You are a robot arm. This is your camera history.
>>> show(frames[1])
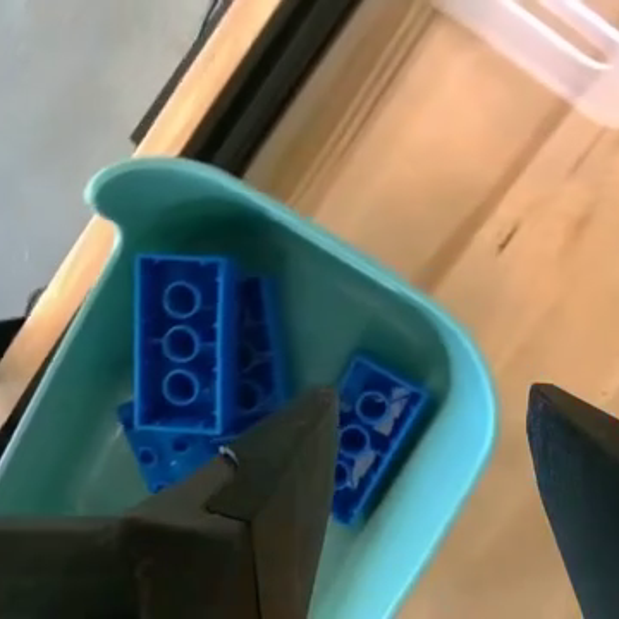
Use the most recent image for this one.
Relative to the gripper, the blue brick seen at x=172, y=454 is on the left.
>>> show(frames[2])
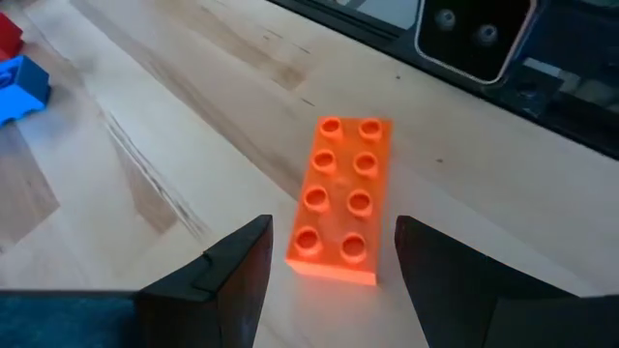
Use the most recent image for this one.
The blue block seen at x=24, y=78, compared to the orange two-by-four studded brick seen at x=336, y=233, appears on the left side in the image.
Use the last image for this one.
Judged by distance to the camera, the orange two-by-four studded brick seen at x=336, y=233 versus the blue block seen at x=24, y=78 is closer.
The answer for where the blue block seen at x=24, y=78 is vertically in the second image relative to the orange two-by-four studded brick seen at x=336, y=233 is up.
